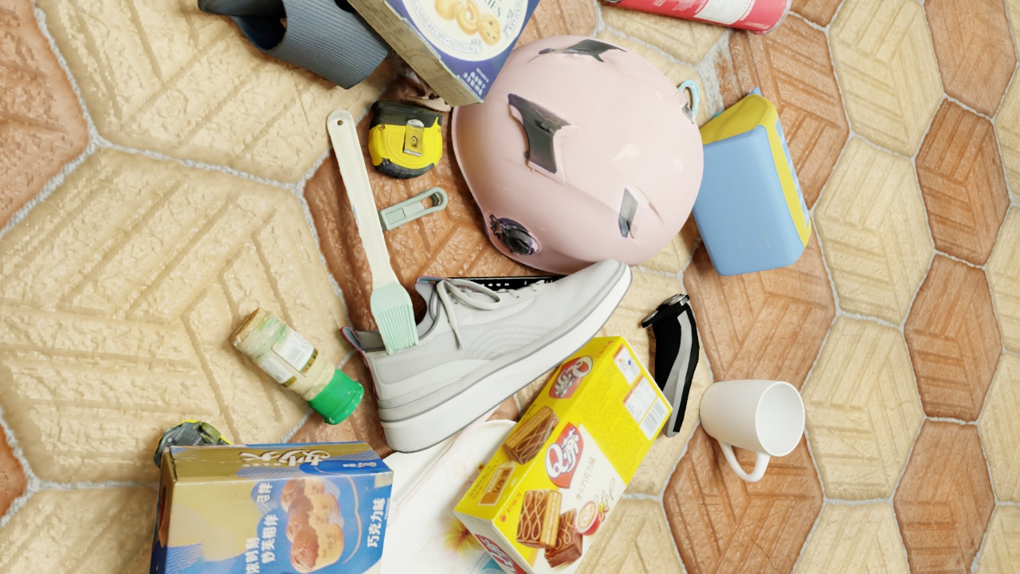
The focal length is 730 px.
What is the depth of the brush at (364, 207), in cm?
61.5
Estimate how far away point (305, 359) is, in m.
0.573
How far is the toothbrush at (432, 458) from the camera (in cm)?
65.6
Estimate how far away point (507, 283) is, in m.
0.692
